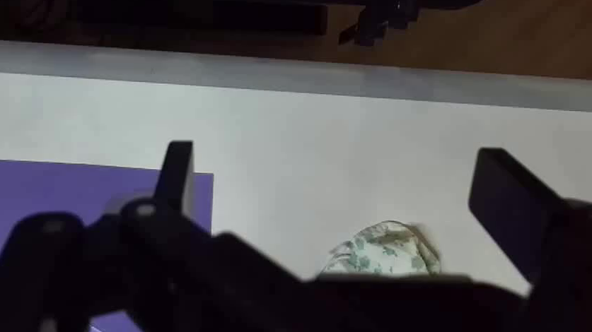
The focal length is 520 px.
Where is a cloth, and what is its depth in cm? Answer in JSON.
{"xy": [381, 252], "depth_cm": 53.0}
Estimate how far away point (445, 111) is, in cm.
55.5
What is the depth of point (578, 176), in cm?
56.0
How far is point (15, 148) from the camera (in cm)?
55.4
